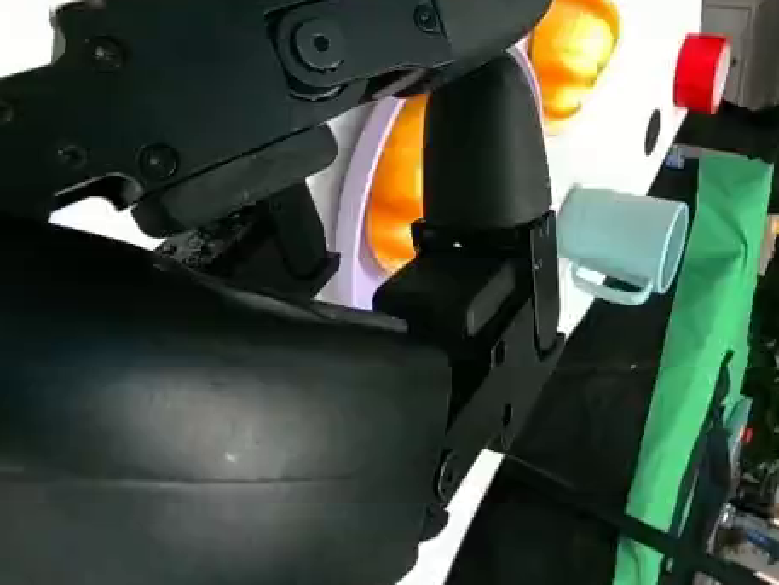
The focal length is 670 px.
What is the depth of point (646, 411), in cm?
94.7
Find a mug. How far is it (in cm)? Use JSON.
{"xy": [617, 236], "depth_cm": 55.1}
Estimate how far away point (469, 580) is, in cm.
83.4
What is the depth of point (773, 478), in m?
4.449
